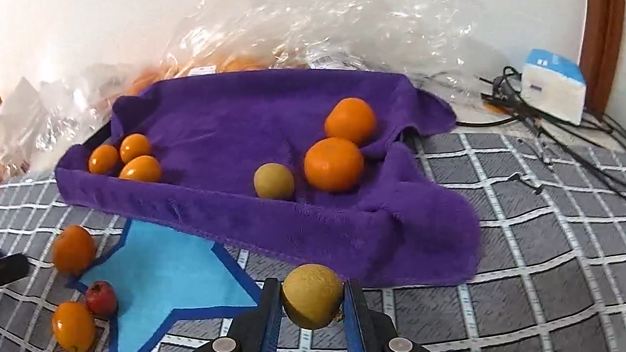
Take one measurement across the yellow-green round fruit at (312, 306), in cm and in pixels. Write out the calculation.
True span ~ 2.5 cm
Opposite edges: (312, 264), (312, 330)
Span in the image = 330 - 264 = 66 px
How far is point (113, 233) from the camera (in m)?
0.207
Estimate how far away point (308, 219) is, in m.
0.154
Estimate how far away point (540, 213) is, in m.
0.167
